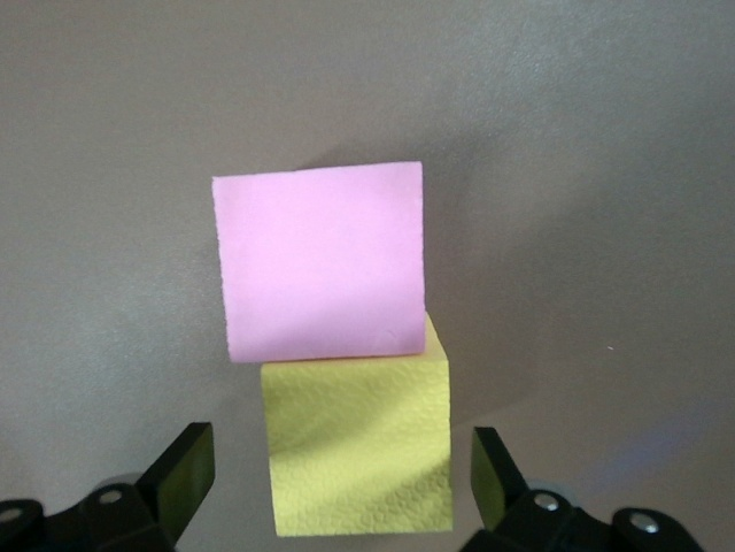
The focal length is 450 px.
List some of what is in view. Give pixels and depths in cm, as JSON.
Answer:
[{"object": "yellow block", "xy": [358, 442], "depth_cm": 14.1}]

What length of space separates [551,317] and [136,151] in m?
0.20

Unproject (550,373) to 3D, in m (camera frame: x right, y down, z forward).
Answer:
(0.081, 0.042, 0.201)

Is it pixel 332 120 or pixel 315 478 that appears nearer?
pixel 315 478

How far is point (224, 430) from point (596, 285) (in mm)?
183

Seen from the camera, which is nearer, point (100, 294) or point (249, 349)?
point (249, 349)

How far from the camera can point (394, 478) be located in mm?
143

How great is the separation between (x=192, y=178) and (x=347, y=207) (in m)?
0.09

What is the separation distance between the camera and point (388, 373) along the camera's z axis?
0.14 m

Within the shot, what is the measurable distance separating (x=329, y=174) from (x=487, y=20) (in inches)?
4.13

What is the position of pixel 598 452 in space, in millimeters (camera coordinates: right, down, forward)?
(107, 80, 207)

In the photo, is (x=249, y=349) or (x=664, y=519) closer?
(x=664, y=519)

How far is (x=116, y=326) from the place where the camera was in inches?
8.03

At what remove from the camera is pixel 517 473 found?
12.0cm

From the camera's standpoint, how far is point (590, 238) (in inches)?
7.52

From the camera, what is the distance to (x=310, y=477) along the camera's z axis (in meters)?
0.14

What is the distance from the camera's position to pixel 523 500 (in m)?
0.11

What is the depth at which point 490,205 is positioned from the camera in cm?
19.0
